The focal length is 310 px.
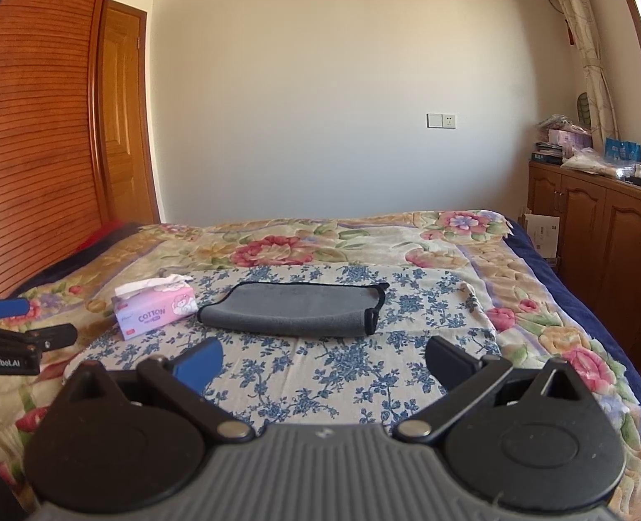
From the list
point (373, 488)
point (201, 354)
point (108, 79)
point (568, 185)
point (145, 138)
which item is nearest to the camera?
point (373, 488)

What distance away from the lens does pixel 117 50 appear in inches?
51.96

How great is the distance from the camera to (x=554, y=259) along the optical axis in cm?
124.5

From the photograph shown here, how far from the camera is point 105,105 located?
1361mm

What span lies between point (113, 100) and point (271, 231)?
59.17 inches

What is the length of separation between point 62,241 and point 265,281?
78.1cm

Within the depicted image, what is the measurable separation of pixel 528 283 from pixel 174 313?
28.86 inches

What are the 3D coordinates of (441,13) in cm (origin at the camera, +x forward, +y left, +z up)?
(127.1, -70.2, 147.1)

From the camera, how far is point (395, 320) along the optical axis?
477mm

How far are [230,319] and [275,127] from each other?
1.524 meters

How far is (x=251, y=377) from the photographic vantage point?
1.210 ft

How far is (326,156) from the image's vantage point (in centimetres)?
172.8

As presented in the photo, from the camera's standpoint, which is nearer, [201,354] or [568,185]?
[201,354]

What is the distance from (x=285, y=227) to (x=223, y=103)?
1171 millimetres

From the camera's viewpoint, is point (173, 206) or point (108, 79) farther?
point (173, 206)

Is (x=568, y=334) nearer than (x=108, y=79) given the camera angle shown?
Yes

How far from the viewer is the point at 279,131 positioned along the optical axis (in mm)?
1713

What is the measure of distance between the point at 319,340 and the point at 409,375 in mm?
146

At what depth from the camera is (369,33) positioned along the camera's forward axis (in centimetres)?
140.7

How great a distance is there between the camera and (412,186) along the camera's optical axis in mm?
1704

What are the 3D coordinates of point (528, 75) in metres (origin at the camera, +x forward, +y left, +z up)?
(1.294, -1.253, 1.134)

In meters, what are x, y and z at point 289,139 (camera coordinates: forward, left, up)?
(1.723, 0.182, 0.715)

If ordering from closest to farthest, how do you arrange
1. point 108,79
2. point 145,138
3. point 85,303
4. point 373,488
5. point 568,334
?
point 373,488
point 568,334
point 85,303
point 108,79
point 145,138
